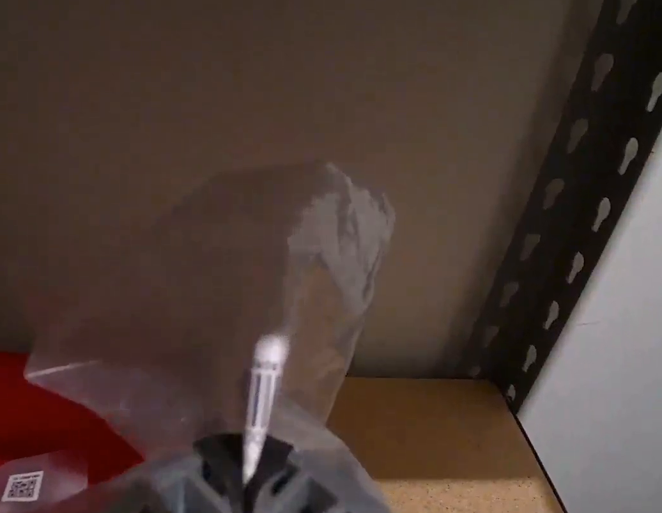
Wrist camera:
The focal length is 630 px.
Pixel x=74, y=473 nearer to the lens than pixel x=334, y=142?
yep

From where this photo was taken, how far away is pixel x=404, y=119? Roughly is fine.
14 inches

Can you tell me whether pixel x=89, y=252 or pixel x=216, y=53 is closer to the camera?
pixel x=216, y=53

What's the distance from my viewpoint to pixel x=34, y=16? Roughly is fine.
11 inches

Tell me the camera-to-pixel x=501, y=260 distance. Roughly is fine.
17 inches

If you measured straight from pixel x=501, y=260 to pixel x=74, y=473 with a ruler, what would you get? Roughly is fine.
12 inches

